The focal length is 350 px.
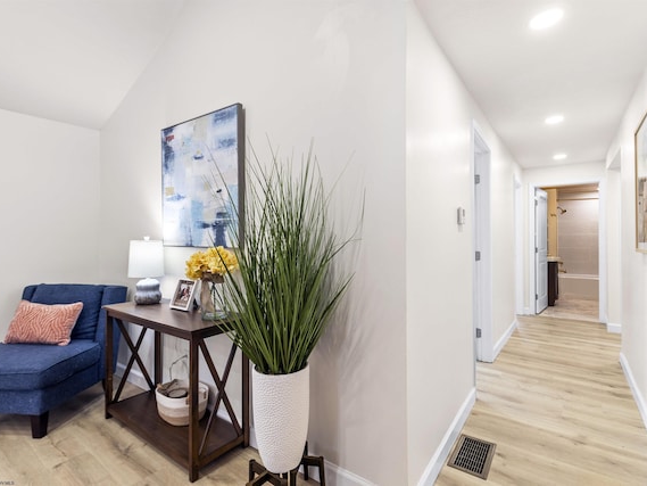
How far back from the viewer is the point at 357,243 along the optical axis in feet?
5.17

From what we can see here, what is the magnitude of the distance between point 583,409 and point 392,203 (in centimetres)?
223

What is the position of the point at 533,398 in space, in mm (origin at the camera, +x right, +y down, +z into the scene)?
(1559, 1152, 2549)

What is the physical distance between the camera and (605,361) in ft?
10.7

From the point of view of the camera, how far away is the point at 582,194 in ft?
23.1

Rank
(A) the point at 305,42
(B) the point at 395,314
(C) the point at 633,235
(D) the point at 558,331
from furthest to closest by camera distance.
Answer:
(D) the point at 558,331, (C) the point at 633,235, (A) the point at 305,42, (B) the point at 395,314

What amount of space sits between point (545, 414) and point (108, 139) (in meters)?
4.11

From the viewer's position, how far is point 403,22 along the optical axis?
1.44 meters

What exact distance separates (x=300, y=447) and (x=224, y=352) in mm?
852

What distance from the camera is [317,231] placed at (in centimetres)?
169

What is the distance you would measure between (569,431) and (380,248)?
1817 millimetres

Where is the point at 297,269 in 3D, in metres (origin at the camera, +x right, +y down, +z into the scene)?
(-0.11, 0.11, 1.45)

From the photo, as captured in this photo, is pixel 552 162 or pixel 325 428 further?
pixel 552 162

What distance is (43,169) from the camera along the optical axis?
2.99 metres

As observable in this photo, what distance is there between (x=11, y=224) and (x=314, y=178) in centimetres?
271

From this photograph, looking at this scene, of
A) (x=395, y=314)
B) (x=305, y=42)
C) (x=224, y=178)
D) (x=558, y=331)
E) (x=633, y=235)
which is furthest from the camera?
(x=558, y=331)

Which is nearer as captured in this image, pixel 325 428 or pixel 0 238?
pixel 325 428

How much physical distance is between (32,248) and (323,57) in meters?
2.90

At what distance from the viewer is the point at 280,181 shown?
1.75 meters

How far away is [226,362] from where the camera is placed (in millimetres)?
2044

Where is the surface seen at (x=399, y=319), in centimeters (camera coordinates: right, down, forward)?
(32, 32, 147)

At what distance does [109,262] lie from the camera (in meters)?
3.19

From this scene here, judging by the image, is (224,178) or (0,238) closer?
(224,178)
